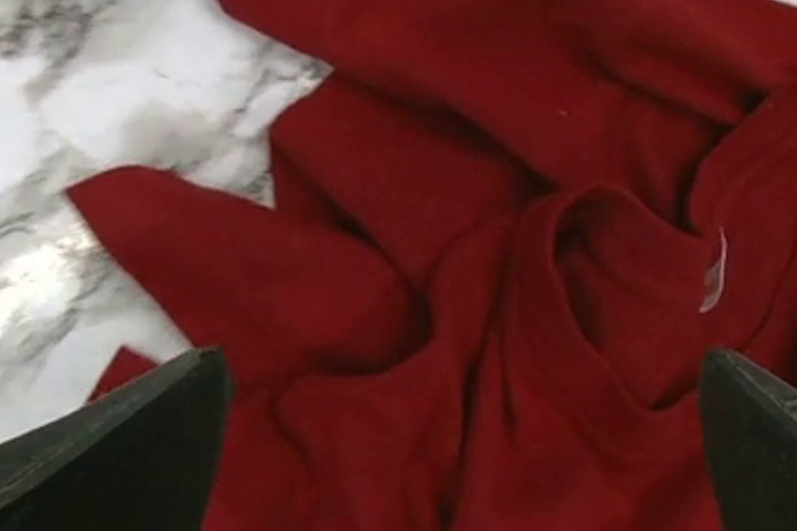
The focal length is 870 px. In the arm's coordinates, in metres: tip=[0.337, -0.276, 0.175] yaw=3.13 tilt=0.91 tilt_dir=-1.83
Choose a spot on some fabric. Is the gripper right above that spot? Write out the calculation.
Fabric: pixel (582, 165)
Where the gripper would land: (351, 316)
Offset right in the picture ≈ 0.077 m
Offset up in the picture ≈ 0.049 m
Picture right, in the arm's axes = (cos(yaw), sin(yaw)) = (cos(3.13), sin(3.13)) = (-1.000, 0.012)
Picture up, in the arm's axes = (-sin(yaw), cos(yaw)) = (-0.012, -1.000)
Move = offset right × picture right + offset up × picture up = 0.077 × (-1.000, 0.012) + 0.049 × (-0.012, -1.000) = (-0.078, -0.048) m
Target = tip + move = (0.337, -0.276) + (-0.078, -0.048) = (0.259, -0.324) m
Length of the move = √((-0.078)² + (-0.048)²) = 0.092 m
Lined up (within 0.02 m)? 0.092 ≥ 0.02, so no
